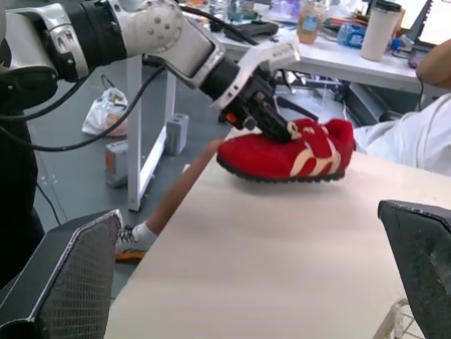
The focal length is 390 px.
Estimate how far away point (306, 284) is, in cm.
36.2
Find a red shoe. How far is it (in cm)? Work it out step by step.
Pixel: (318, 154)
Opposite edges: (218, 150), (353, 150)
Span in pixels = 353 - 218 = 135 px
Actual span: about 16.3 cm
Depth = focal length * actual span / span in pixels = 390 * 16.3 / 135 = 47.1 cm
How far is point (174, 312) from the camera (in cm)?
31.8
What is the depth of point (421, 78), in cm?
107.0
